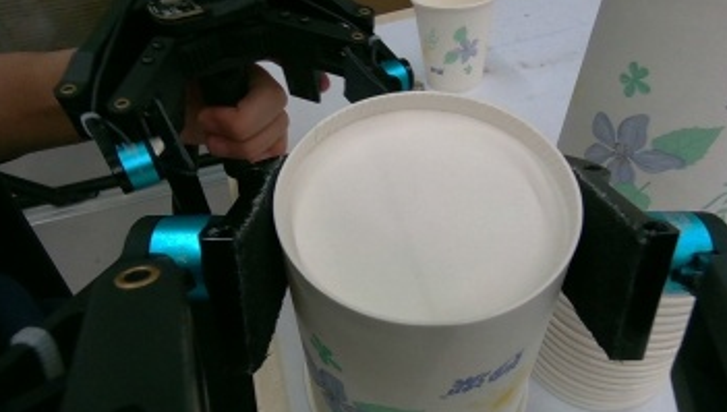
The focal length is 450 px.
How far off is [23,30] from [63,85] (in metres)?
1.94

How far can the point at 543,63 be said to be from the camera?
1.435ft

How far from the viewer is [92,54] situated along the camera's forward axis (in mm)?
169

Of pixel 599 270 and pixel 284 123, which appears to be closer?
pixel 599 270

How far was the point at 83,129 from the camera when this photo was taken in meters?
0.17

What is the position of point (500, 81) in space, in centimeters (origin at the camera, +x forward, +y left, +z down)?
(42.1, -12.9, -11.7)

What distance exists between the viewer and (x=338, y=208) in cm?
8.6

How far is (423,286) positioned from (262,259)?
0.096 ft

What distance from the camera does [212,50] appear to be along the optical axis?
0.20 m

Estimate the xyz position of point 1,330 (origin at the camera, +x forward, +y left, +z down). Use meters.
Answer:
(0.312, 0.244, 0.084)

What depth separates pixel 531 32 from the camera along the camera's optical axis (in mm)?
495

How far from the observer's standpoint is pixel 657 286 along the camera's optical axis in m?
0.07

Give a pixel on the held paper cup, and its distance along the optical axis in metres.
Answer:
(431, 276), 0.077 metres

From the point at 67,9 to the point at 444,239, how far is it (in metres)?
1.99

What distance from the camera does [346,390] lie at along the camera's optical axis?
0.09 m

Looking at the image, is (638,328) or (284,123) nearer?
(638,328)

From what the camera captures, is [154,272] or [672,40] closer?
[154,272]
